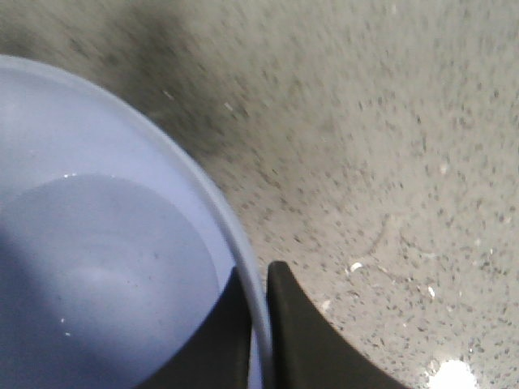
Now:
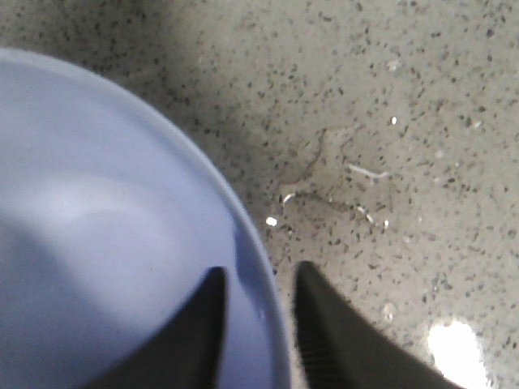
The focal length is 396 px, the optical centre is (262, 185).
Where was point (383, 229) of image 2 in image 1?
[431, 300]
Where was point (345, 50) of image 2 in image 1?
[406, 153]
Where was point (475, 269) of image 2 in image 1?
[503, 337]
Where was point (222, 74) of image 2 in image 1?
[306, 164]
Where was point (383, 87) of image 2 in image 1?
[435, 185]
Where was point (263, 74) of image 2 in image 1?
[339, 167]
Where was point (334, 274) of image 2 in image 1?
[390, 333]
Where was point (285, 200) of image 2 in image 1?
[352, 270]
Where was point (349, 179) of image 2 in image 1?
[406, 257]
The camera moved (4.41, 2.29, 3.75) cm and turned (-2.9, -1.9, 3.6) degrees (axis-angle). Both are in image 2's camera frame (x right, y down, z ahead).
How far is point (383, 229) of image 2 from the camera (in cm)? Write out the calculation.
Same point in image 1: (431, 300)
Lens distortion: small
With the camera's turn undone = (431, 300) rotated by (2.9, 1.9, -3.6) degrees = (451, 269)
Shift in x = 451 − 383 = 68 px
Pixels from centre = 451 − 262 = 189 px
Depth = (focal length × move right − pixels from centre × move ahead) / shift = (396 × 4.41 − 189 × 3.75) / 68 = (1746.36 − 708.75) / 68 = 1037.61 / 68 = 15.3 cm
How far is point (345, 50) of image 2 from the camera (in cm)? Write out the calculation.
Same point in image 1: (406, 153)
Lens distortion: small
With the camera's turn undone = (406, 153) rotated by (2.9, 1.9, -3.6) degrees = (419, 123)
Shift in x = 419 − 345 = 74 px
Pixels from centre = 419 − 262 = 157 px
Depth = (focal length × move right − pixels from centre × move ahead) / shift = (396 × 4.41 − 157 × 3.75) / 74 = (1746.36 − 588.75) / 74 = 1157.61 / 74 = 15.6 cm
